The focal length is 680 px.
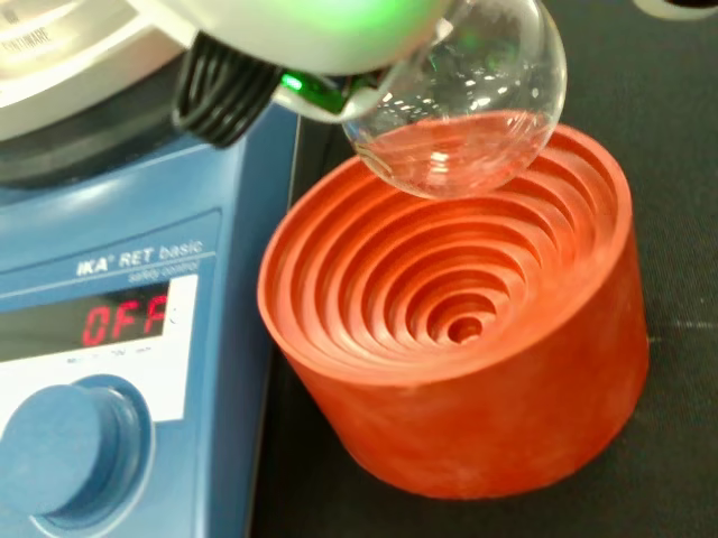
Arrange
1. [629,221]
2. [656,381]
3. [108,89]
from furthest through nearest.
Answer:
[108,89]
[656,381]
[629,221]

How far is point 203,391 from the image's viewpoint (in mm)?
172

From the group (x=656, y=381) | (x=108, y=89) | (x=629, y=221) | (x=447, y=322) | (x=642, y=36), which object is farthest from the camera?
(x=642, y=36)

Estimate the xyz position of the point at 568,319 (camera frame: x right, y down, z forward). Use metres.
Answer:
(0.043, 0.010, 0.144)

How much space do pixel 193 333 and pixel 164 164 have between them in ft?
0.208

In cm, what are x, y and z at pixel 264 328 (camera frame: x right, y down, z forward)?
(-2.8, 1.7, 19.5)

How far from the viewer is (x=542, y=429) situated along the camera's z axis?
0.519 feet

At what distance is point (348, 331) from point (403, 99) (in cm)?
6.5

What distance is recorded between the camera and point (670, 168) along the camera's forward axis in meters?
0.227

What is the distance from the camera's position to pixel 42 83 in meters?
0.217

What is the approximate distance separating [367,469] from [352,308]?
43 millimetres

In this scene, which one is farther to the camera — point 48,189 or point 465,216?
point 48,189

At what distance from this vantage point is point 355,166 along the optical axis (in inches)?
8.01

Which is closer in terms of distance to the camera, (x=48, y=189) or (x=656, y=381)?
(x=656, y=381)

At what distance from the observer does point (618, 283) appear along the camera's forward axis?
15.2cm

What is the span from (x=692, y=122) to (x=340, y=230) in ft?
0.436

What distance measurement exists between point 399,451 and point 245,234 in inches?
2.98

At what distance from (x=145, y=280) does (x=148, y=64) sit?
75 millimetres

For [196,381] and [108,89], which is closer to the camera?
[196,381]

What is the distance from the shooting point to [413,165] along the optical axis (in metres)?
0.150

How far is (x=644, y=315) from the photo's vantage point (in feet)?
0.589

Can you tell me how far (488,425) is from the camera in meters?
0.154

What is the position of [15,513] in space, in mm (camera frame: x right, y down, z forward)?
(-88, 63, 177)
